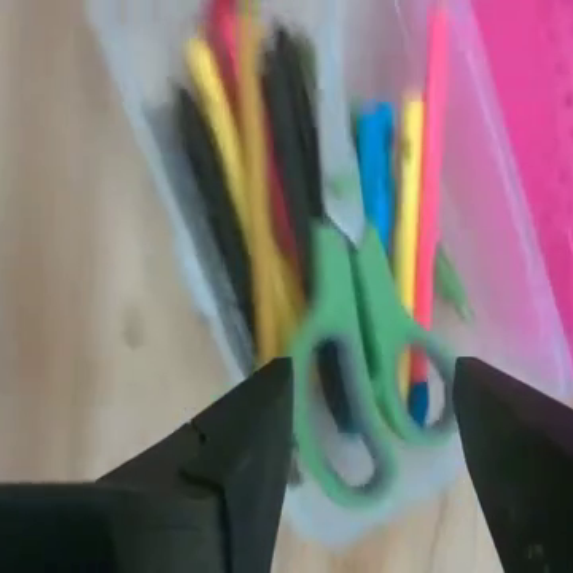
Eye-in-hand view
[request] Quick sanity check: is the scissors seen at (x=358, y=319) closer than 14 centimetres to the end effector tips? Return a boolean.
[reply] True
